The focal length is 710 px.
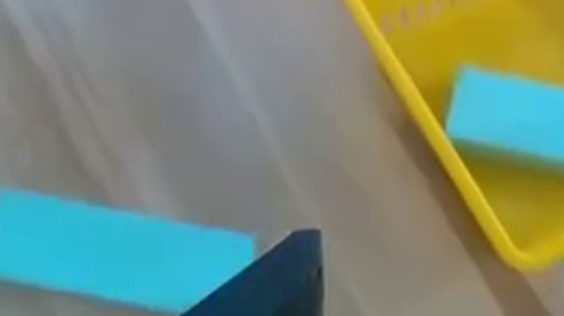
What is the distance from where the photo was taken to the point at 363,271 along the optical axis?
24.8 cm

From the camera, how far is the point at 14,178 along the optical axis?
26.8 cm

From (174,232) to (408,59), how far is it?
0.354 feet

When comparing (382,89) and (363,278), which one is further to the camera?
(382,89)

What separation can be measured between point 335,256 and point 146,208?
7.0cm

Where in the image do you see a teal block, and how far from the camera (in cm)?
(530, 122), 23.8 cm

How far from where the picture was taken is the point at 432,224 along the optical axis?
250 millimetres

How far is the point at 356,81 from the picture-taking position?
269mm

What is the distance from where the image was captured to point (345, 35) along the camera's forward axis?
275 millimetres

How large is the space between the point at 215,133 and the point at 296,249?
17.3 cm

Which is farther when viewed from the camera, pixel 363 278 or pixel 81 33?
pixel 81 33

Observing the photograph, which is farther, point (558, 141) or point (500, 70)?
point (500, 70)

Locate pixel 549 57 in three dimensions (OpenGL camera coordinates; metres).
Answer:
(0.106, 0.040, -0.263)

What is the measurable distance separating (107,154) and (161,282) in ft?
0.189

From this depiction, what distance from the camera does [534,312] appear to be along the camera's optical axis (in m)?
0.238

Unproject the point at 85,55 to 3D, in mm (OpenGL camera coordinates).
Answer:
(-73, 40, -281)

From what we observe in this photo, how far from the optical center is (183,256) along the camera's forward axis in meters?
0.238

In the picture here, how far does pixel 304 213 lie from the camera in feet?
0.838
